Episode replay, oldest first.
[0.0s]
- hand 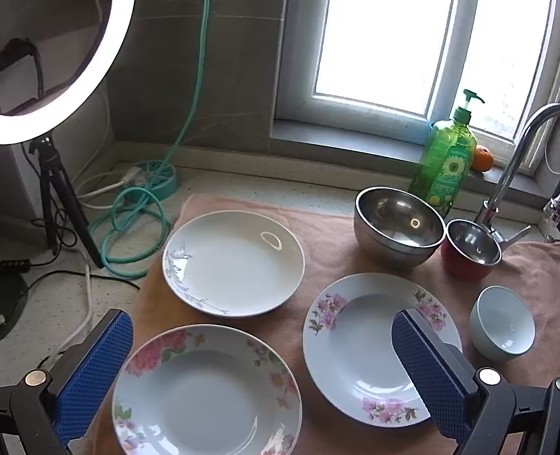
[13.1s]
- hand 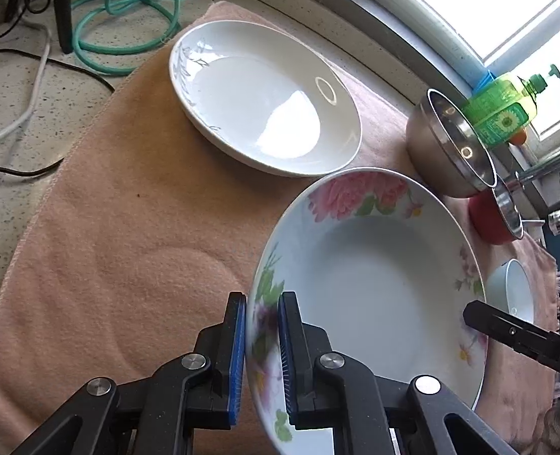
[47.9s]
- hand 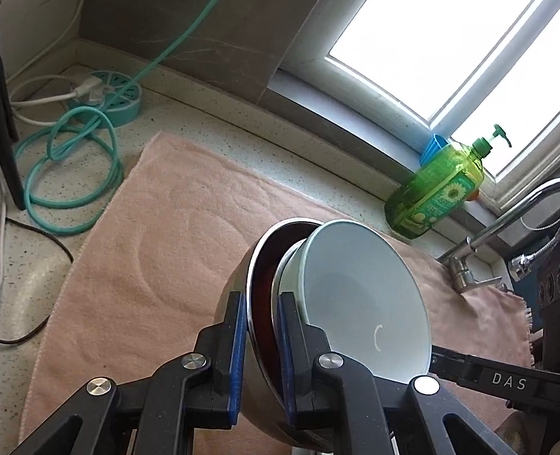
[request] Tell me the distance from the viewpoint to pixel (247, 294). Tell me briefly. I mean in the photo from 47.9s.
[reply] Approximately 0.124 m.
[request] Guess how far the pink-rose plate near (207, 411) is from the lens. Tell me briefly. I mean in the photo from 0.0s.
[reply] Looks like 0.266 m.
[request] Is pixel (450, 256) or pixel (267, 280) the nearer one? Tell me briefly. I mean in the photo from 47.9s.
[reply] Pixel (267, 280) is nearer.
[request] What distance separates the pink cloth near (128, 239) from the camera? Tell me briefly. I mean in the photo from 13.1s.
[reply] Maybe 0.172 m.
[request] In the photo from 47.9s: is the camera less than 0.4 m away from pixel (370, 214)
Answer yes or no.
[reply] No.
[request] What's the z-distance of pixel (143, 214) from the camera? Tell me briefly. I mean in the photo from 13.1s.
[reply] Close to 0.182 m.
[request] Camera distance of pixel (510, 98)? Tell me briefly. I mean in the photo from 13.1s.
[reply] The depth is 0.375 m.
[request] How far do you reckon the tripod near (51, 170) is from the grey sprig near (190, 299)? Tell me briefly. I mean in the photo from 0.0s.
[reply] The distance is about 0.255 m.
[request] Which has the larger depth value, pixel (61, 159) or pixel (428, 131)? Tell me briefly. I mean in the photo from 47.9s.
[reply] That's pixel (428, 131).
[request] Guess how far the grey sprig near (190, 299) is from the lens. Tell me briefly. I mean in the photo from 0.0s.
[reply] About 0.347 m.
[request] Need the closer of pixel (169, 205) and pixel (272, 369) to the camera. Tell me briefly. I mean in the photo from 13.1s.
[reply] It's pixel (272, 369).
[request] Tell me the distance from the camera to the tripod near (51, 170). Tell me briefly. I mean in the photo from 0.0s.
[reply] I'd estimate 0.327 m.
